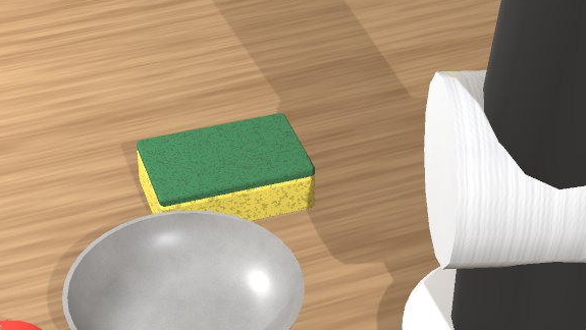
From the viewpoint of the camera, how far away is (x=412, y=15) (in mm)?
1074

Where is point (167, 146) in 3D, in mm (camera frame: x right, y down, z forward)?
(-84, -13, 874)

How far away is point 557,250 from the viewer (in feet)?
2.117

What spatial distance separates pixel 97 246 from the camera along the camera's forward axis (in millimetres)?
799

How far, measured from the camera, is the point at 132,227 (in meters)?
0.815

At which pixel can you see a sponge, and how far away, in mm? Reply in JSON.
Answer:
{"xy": [228, 169], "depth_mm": 855}

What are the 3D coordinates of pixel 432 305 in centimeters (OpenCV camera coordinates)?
(8.1, 8.1, 75.6)

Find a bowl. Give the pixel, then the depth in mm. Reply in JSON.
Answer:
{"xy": [183, 295], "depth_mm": 805}

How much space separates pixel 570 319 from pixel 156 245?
0.268 metres

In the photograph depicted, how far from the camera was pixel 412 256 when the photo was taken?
2.759ft

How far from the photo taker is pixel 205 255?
823mm

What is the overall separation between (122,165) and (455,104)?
1.134 ft

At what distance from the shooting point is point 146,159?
86.3 centimetres

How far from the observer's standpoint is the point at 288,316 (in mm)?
764
